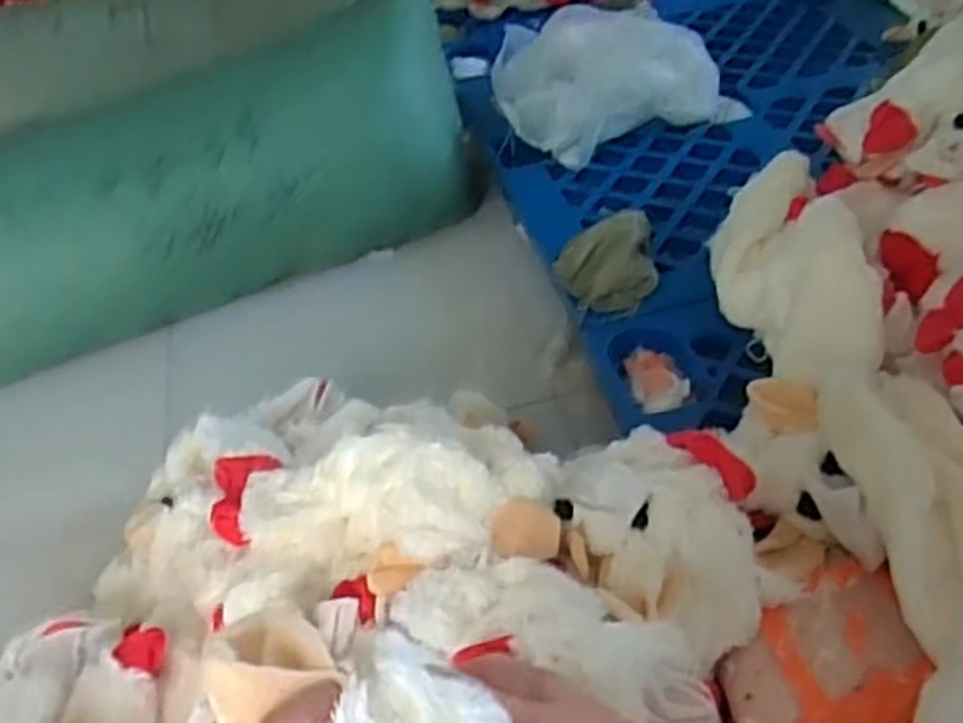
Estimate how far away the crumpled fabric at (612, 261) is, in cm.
143.8
